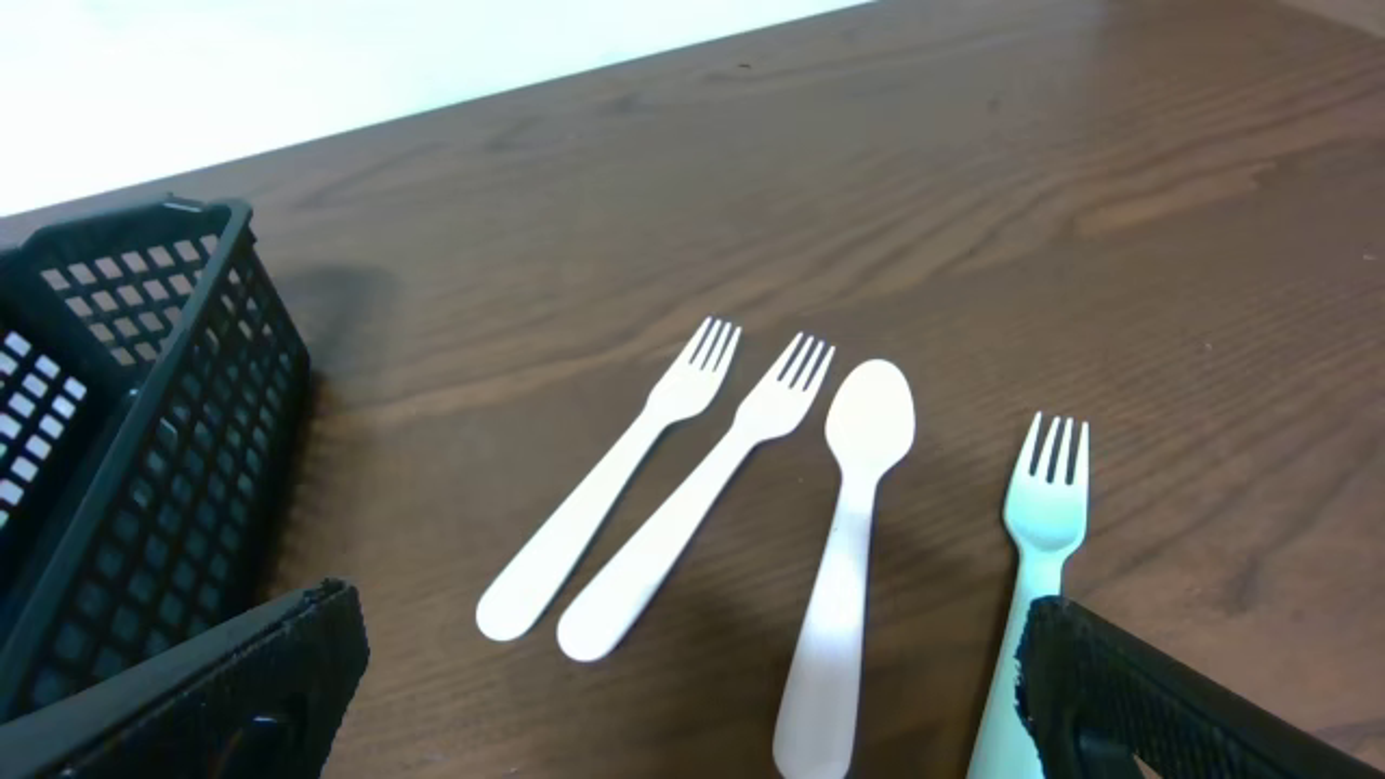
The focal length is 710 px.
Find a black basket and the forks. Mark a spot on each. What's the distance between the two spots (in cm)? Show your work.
Black basket: pixel (130, 433), depth ~ 20.6 cm
Forks: pixel (617, 487), depth ~ 27.5 cm
Difference in the image plane ~ 14.1 cm
Depth difference = 27.5 - 20.6 = 6.9 cm
Distance = sqrt(difference in the image plane**2 + depth difference**2) = sqrt(14.1**2 + 6.9**2) = 15.7 cm
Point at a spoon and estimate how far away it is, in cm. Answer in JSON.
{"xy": [851, 550], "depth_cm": 24.3}
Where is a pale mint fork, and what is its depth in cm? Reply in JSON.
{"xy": [1039, 565], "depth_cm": 22.7}
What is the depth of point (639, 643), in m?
0.23
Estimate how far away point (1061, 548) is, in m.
0.23
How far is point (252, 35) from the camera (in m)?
0.50
